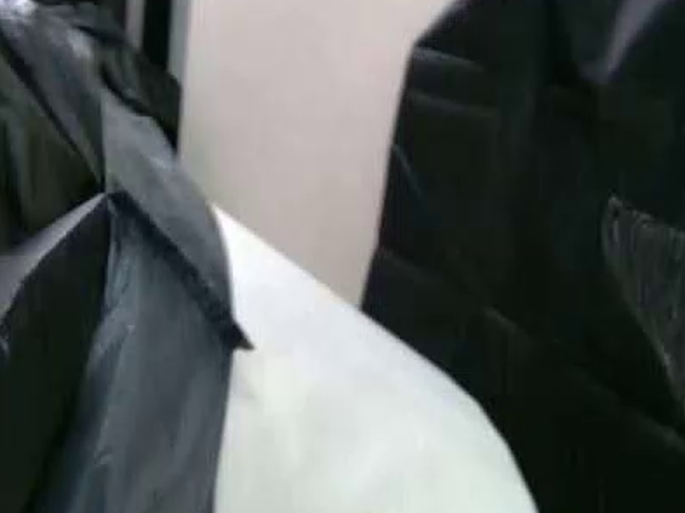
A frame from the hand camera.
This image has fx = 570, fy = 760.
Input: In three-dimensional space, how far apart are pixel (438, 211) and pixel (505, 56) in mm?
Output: Straight line: 92 millimeters.
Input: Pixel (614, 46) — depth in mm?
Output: It's roughly 322 millimeters from the lens.
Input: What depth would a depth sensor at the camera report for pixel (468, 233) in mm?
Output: 396 millimeters from the camera.
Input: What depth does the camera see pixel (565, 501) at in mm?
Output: Looks like 345 millimeters.
